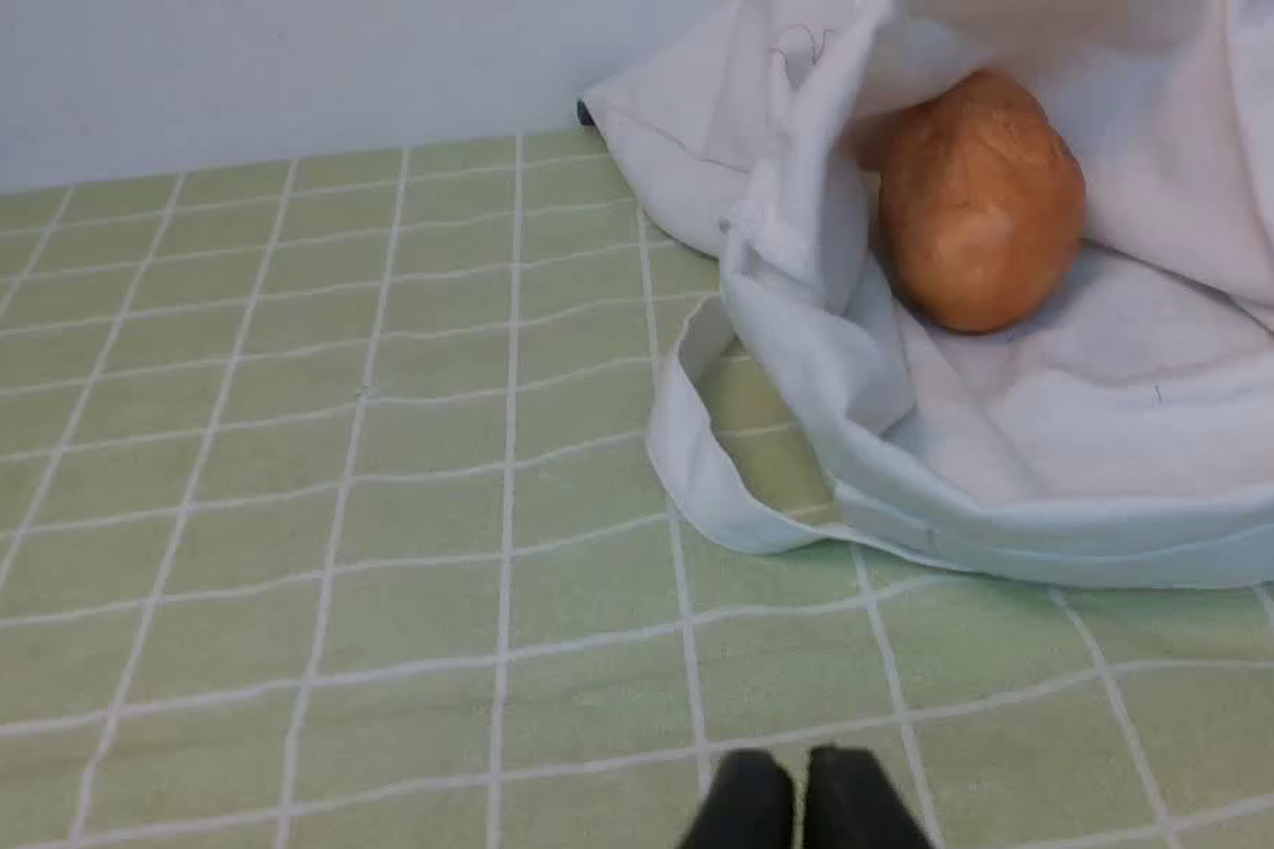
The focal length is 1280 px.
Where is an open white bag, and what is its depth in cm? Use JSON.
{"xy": [1134, 410], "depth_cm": 36.5}
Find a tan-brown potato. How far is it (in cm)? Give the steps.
Position in the image: (981, 201)
Edges: (924, 101), (1031, 314)
Span in pixels = sqrt((1031 - 924)^2 + (314 - 101)^2) = 238 px
Actual span ≈ 7.2 cm
Depth = focal length * actual span / span in pixels = 1280 * 7.2 / 238 = 38.7 cm
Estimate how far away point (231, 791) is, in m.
0.288
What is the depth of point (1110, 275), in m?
0.418
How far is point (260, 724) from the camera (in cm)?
30.1
